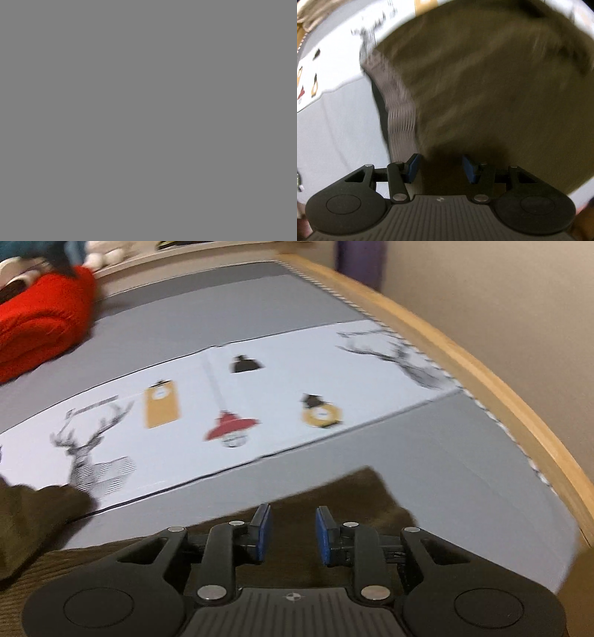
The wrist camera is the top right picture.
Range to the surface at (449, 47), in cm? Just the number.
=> 19
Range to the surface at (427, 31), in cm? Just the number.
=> 21
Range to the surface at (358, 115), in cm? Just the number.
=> 22
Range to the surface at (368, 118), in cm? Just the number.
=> 22
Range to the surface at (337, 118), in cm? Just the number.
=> 23
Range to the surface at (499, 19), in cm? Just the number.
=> 19
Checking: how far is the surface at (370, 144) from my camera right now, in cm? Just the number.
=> 21
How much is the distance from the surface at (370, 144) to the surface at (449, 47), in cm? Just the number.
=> 20
